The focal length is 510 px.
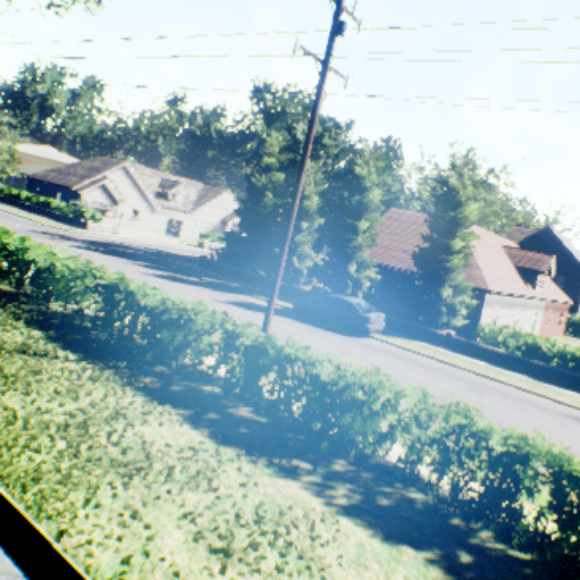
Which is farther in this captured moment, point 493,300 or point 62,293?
point 493,300

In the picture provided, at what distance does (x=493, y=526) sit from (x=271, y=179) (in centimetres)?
3120

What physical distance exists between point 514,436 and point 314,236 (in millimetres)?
27273

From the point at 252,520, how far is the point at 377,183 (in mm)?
26482

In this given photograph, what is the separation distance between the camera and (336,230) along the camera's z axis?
31.5m

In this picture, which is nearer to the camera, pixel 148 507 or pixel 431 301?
pixel 148 507

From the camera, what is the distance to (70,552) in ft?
22.7

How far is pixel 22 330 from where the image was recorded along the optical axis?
15.5 meters

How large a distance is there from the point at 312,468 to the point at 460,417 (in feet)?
10.0

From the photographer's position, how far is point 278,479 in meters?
9.46

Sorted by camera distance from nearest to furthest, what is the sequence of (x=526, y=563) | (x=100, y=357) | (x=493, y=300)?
(x=526, y=563)
(x=100, y=357)
(x=493, y=300)

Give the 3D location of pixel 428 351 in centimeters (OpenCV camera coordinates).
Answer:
(684, 290, 2403)

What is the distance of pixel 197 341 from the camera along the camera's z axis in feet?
44.9

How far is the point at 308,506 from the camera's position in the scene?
8723 mm

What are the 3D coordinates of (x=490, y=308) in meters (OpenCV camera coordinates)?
(12.42, 1.10, 29.71)

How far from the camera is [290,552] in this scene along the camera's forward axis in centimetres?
742

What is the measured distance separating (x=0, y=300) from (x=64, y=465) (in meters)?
11.1

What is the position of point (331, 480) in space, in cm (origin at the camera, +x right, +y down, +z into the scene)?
(87, 349, 971)

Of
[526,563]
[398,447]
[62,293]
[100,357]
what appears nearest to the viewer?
[526,563]

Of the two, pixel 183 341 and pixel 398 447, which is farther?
pixel 183 341

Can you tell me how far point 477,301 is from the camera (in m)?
27.0

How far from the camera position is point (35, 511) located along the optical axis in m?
7.56

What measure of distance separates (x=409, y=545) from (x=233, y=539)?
271 cm
